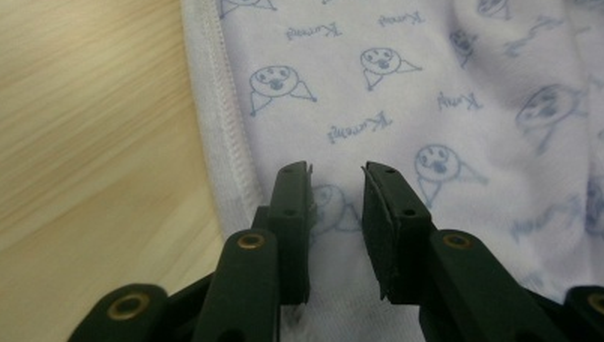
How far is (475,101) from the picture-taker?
0.510 feet

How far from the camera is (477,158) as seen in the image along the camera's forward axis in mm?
131

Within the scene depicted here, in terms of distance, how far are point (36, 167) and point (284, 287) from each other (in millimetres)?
99

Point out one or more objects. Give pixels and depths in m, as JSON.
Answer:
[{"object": "stitched hem", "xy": [226, 131], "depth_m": 0.111}]

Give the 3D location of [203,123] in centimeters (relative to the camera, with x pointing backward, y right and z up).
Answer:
(-12.5, -3.8, 1.8)

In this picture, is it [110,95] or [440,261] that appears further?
[110,95]

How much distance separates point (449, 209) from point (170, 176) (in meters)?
0.099

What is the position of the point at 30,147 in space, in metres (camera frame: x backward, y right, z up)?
(-0.115, -0.096, 0.008)

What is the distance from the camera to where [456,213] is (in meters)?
0.112

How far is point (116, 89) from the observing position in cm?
13.2

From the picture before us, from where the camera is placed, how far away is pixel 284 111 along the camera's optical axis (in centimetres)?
12.4

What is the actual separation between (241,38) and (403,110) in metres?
0.077

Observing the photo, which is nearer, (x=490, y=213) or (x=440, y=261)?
(x=440, y=261)

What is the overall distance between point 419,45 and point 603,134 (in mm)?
100

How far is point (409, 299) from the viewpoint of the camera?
7.8cm

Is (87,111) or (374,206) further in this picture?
(87,111)

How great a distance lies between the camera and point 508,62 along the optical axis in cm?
15.8

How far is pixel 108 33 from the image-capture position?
0.478 ft
